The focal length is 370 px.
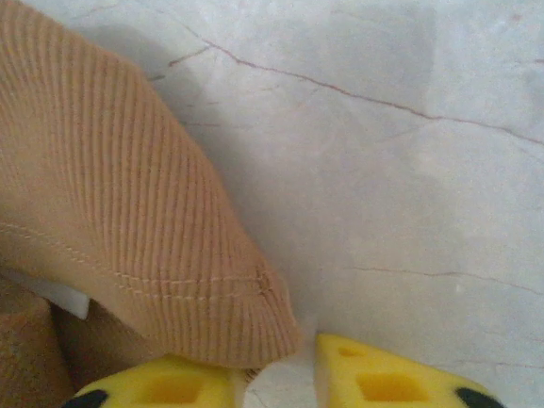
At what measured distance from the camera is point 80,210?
7.2 centimetres

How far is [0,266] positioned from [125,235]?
45 millimetres

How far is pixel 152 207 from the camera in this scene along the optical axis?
0.223 ft

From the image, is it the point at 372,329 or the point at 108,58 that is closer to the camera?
the point at 108,58

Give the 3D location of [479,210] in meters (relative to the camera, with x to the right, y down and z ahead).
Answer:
(0.041, 0.001, 0.073)

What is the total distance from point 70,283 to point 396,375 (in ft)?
0.235

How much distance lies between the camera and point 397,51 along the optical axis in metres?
0.067

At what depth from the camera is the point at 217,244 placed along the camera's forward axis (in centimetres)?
7.0

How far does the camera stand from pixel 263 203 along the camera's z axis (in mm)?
81

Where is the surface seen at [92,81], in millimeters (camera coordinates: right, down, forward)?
(-31, -21, 65)

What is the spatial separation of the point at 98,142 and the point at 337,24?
0.158ft

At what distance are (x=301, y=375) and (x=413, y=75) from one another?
2.96 inches

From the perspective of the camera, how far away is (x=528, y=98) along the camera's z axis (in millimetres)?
66

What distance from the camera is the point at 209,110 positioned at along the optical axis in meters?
0.077

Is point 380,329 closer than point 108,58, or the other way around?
point 108,58

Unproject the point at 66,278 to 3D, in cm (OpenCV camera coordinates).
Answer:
(-4.6, 1.7, 8.2)

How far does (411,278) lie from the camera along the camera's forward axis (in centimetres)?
8.0

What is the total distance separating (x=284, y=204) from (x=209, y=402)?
0.041 metres

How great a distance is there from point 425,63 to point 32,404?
0.356 ft

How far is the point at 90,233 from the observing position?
73 millimetres
